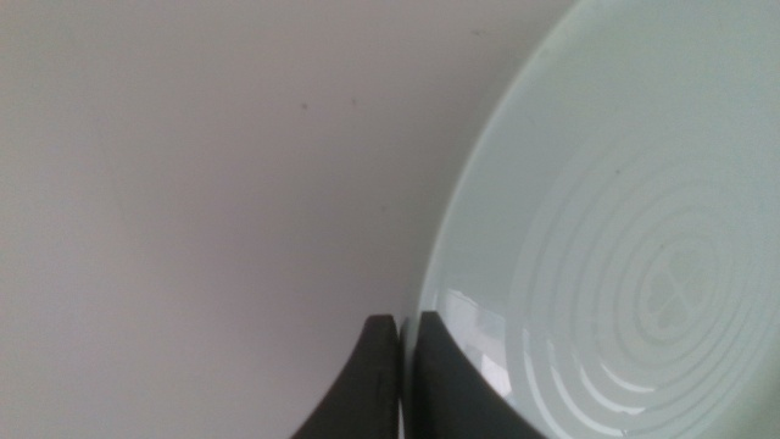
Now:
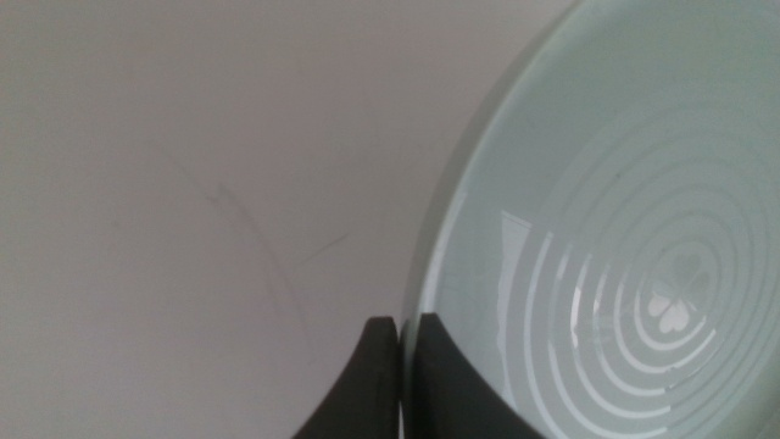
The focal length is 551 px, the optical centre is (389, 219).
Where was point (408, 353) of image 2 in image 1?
on the gripper
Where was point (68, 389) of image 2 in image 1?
out of view
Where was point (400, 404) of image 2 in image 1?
on the gripper
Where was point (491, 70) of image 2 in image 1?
out of view
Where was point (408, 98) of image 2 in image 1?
out of view
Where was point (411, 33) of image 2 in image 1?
out of view
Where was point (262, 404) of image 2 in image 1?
out of view
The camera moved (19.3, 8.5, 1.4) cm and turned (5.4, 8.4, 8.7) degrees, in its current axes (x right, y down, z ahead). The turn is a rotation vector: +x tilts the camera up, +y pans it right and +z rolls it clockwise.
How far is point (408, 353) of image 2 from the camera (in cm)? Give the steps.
In image 1: it moves with the camera, so can't triangulate
Depth by eye ~ 10.7 cm
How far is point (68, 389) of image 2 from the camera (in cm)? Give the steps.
In image 1: out of view, so can't triangulate
Depth by eye ~ 18.4 cm
